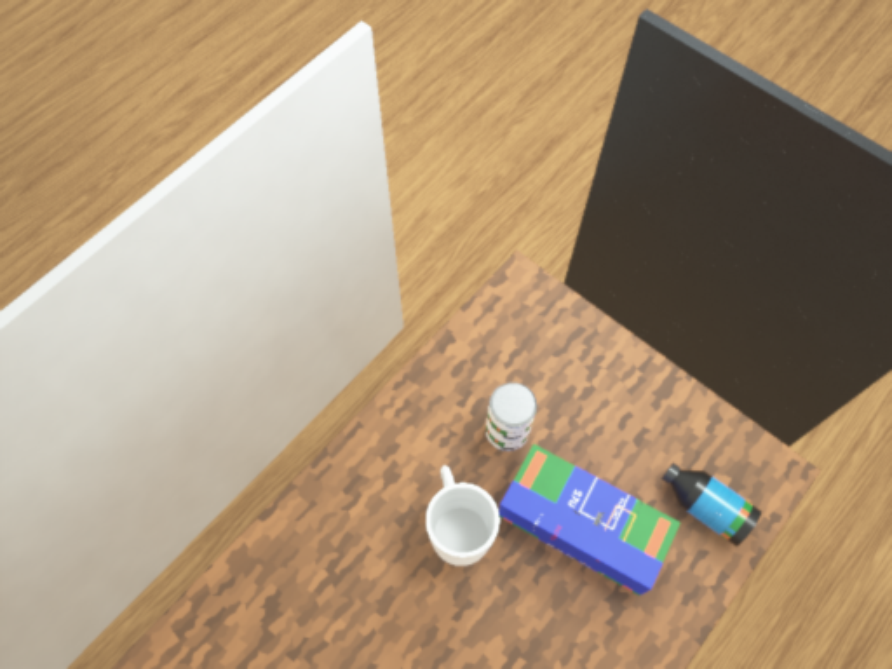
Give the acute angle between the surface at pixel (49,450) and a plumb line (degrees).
0 deg
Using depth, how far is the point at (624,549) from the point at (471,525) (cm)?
21.9 cm
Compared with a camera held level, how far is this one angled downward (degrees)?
65 deg
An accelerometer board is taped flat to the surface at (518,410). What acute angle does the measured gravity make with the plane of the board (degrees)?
90 deg
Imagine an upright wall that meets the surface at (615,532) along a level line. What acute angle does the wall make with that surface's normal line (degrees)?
0 deg
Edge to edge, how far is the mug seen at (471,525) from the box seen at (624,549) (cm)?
1.3 cm
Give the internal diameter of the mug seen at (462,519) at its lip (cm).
8.7 cm
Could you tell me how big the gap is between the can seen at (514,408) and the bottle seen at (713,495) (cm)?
20.0 cm
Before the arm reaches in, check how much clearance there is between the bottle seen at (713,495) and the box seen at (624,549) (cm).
3.5 cm
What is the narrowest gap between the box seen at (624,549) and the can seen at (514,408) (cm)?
1.9 cm
